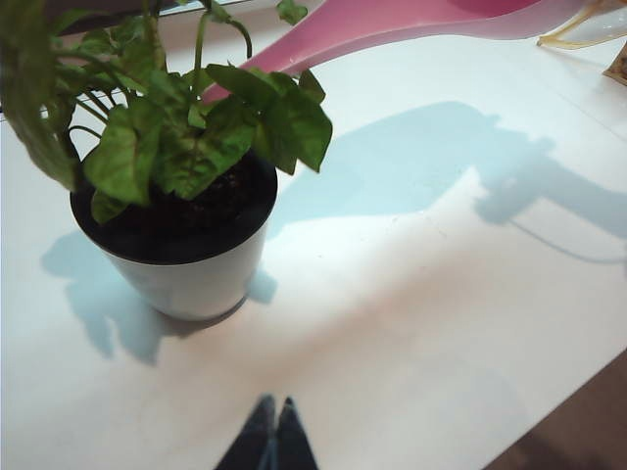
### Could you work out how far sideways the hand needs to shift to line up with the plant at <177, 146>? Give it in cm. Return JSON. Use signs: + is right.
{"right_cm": -6.2}

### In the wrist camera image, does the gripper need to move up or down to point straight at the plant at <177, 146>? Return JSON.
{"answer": "up"}

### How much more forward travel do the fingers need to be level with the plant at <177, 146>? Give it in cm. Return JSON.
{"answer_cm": 14.5}

